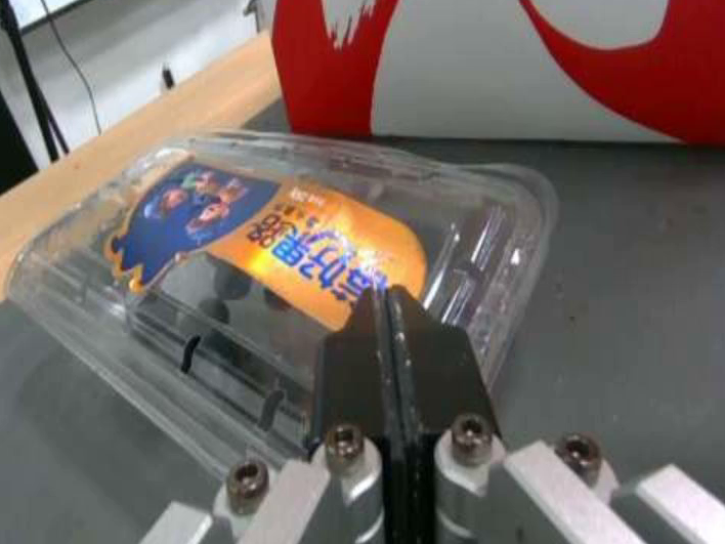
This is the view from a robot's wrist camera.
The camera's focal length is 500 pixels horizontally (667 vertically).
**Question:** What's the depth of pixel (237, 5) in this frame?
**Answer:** approximately 268.3cm

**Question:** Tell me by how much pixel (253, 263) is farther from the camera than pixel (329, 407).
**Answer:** approximately 4.6cm

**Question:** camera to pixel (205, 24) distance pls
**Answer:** approximately 257.4cm

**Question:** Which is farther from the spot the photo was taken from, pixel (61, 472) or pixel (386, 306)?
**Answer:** pixel (61, 472)

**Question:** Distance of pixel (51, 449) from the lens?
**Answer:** approximately 17.9cm

